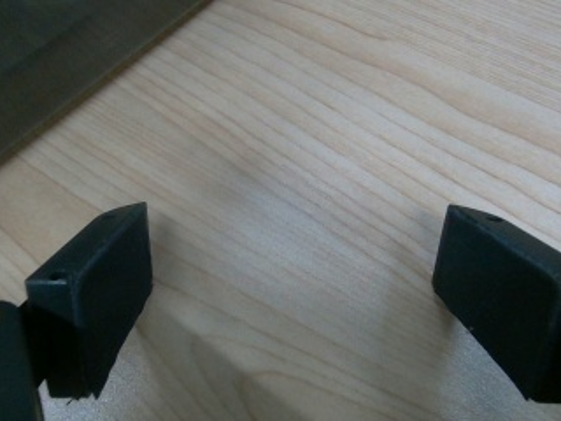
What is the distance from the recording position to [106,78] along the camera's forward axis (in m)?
0.135

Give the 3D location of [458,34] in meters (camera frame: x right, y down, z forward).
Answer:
(0.070, -0.070, 0.155)

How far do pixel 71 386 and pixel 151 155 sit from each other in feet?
0.248

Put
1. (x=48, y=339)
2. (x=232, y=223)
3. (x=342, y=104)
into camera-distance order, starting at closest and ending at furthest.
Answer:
(x=48, y=339) < (x=232, y=223) < (x=342, y=104)

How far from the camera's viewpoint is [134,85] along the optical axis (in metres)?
0.134

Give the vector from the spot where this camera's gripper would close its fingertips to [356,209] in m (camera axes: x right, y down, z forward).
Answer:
(0.021, -0.009, 0.002)

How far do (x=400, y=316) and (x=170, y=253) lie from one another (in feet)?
0.208

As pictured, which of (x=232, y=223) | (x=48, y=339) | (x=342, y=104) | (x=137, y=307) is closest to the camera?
(x=48, y=339)

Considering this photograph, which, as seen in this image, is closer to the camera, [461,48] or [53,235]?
[53,235]

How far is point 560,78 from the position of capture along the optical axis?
0.145 m

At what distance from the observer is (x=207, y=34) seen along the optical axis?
14.9 cm

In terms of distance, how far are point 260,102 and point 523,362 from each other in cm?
10.3

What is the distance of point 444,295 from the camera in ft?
0.325

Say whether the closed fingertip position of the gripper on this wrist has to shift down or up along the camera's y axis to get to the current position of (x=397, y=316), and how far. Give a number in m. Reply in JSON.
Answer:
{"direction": "down", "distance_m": 0.019}

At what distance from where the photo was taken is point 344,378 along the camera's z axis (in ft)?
0.302

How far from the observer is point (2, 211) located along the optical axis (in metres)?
0.107

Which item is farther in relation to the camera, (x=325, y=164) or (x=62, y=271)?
(x=325, y=164)

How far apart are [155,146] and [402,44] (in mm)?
102

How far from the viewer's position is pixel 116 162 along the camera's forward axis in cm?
11.7

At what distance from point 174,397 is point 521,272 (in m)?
0.077

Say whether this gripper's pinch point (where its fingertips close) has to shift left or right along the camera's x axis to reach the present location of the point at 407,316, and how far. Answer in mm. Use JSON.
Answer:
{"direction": "right", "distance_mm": 31}

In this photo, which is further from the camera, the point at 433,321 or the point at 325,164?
the point at 325,164

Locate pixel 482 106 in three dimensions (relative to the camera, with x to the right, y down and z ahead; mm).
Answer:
(70, -36, 137)

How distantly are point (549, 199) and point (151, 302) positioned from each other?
0.120 m

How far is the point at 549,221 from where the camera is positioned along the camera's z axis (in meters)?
0.116

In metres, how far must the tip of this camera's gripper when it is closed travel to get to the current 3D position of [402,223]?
0.034

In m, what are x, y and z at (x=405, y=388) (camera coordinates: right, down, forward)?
(0.029, 0.042, 0.092)
